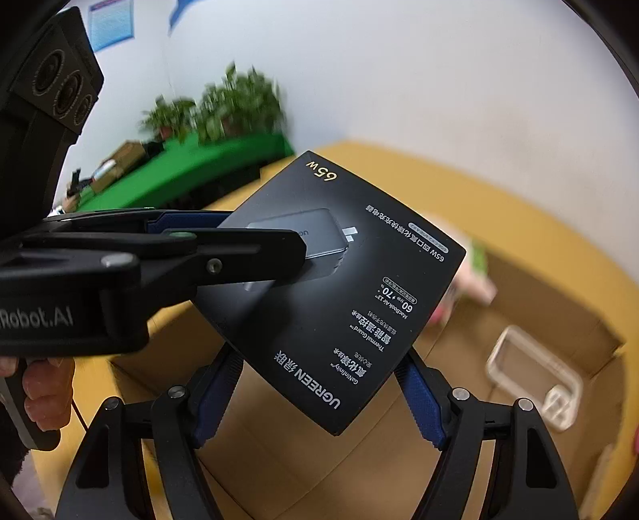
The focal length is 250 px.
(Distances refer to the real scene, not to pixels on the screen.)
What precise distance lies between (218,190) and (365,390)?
1.054 m

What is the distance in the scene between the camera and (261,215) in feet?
0.385

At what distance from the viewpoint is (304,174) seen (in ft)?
0.417

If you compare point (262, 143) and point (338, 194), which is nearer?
point (338, 194)

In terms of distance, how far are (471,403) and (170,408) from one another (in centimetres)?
10.3

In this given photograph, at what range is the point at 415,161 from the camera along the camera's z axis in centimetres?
65.1

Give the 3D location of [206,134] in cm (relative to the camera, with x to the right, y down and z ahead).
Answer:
(-50.5, -57.6, 92.8)

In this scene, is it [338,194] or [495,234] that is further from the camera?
[495,234]

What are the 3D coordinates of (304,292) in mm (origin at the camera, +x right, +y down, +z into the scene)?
(-6, 13, 101)

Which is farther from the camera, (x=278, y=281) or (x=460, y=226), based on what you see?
(x=460, y=226)

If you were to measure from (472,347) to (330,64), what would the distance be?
35.45 inches

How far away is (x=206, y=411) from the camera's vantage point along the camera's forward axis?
6.7cm

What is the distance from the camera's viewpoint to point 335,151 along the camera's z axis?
2.385 ft

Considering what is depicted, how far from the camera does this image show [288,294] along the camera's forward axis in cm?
10.0

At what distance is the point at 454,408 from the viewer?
0.213 feet

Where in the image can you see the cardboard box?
(561,312)

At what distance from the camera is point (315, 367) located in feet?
0.289

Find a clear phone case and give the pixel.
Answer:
[537,376]
